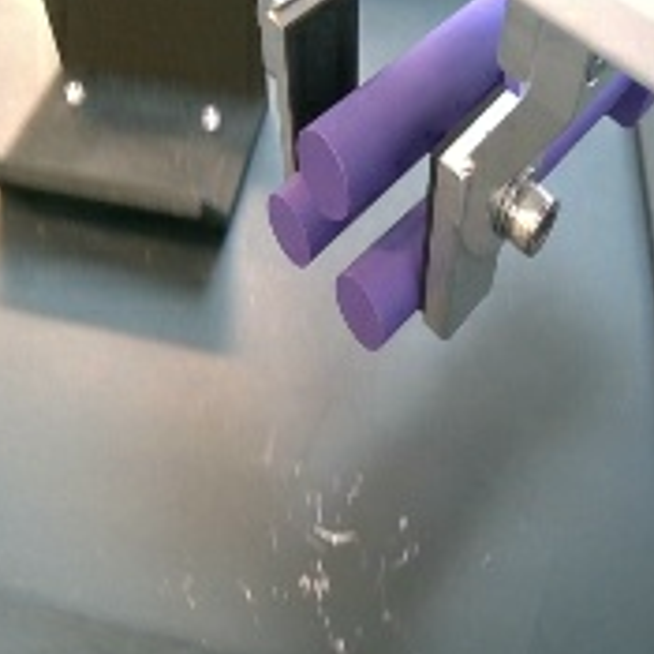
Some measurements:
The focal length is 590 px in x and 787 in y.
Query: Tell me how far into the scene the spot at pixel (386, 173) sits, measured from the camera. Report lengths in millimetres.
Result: 132 mm.
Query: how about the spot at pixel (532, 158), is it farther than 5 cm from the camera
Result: Yes.
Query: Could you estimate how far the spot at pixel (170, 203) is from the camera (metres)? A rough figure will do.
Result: 0.24 m.
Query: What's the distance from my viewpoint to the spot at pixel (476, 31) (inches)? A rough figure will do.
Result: 6 in.
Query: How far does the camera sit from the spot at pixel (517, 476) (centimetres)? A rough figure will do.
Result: 22 cm.
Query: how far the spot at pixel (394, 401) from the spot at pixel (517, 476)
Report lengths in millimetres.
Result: 54 mm.
